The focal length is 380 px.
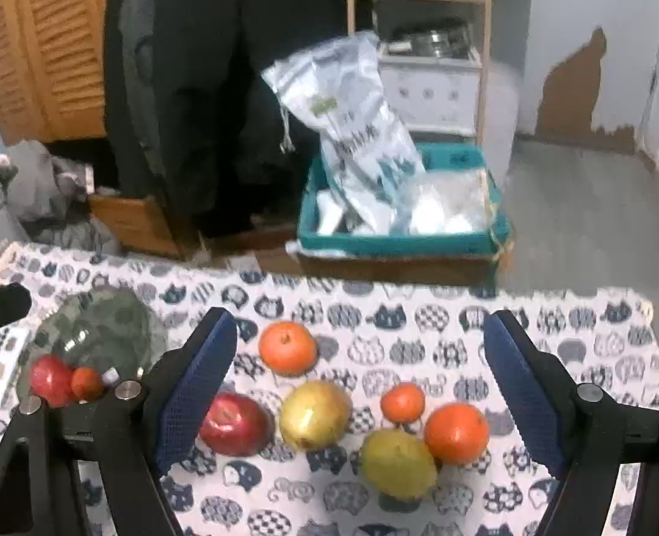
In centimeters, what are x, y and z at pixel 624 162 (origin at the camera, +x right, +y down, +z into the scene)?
(135.9, -44.5, 129.6)

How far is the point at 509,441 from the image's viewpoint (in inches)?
13.17

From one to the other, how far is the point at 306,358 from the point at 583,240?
3.464ft

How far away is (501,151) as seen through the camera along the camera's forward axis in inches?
42.64

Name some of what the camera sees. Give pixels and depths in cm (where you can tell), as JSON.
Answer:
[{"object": "yellow apple", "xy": [314, 416], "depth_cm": 32.2}, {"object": "glass bowl", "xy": [102, 322]}, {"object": "small white card", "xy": [5, 371]}, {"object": "yellow-green pear", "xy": [398, 462], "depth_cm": 28.9}, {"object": "red apple", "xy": [233, 422], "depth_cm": 32.3}]

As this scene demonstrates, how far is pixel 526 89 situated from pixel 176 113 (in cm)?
141.8

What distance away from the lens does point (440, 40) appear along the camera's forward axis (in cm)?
71.3

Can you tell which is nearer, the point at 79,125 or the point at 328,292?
the point at 328,292

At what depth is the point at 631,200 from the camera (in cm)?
111.4

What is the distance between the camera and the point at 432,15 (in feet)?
2.635

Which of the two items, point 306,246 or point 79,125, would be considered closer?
point 306,246

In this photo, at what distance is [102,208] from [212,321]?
44.74 inches

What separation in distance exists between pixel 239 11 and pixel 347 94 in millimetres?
249

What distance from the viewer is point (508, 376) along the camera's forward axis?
0.309ft

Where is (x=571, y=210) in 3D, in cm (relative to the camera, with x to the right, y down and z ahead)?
(84.9, -18.0, 111.9)

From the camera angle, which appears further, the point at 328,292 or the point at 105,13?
the point at 105,13

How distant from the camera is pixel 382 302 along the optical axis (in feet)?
1.506

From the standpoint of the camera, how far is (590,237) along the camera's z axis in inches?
39.93
